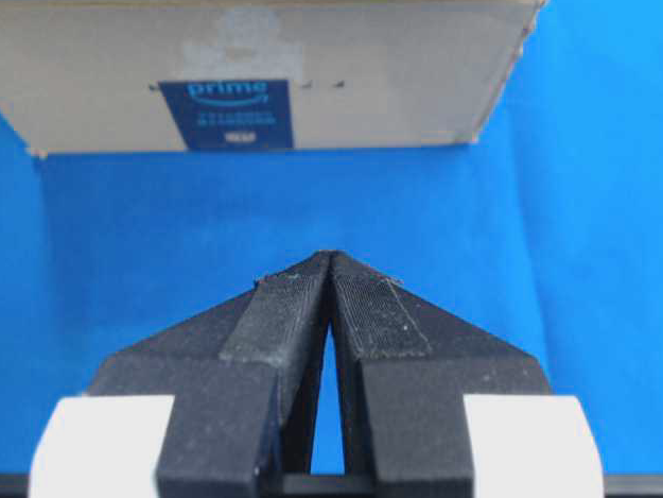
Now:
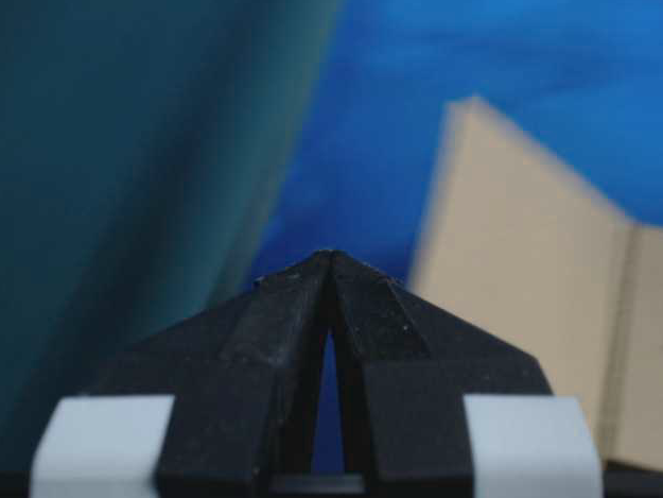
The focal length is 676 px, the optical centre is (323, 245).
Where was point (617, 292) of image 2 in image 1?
out of view
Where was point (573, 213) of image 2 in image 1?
out of view
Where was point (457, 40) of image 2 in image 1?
out of view
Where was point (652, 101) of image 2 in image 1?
out of view
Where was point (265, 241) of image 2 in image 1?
out of view
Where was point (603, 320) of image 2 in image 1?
out of view
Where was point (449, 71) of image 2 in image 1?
out of view
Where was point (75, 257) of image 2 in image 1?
out of view
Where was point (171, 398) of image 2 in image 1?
on the gripper
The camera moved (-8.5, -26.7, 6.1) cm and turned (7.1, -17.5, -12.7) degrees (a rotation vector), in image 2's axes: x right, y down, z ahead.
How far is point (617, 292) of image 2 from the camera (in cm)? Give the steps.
Match in image 1: out of view, so can't triangulate
Depth ≈ 28.5 cm
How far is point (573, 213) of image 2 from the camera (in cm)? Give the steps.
Match in image 1: out of view, so can't triangulate
Depth ≈ 26.8 cm
